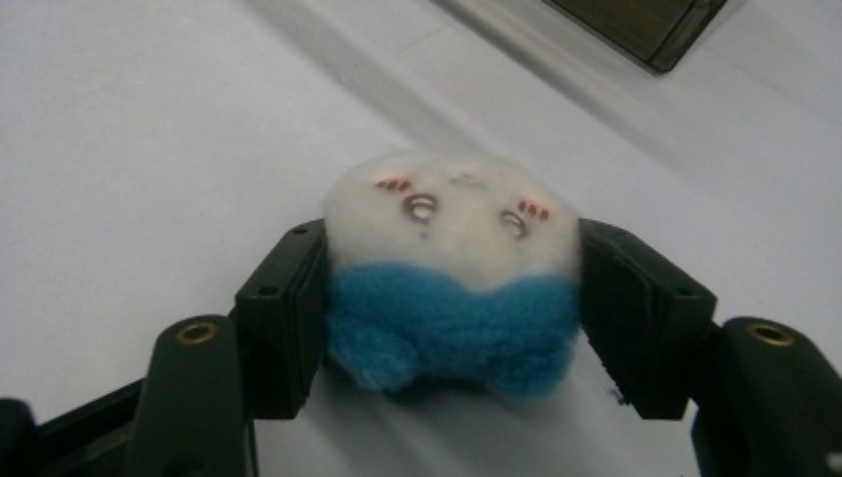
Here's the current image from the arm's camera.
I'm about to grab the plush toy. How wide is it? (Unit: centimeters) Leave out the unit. 4.9
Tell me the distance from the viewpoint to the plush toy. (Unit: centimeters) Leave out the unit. 8.1
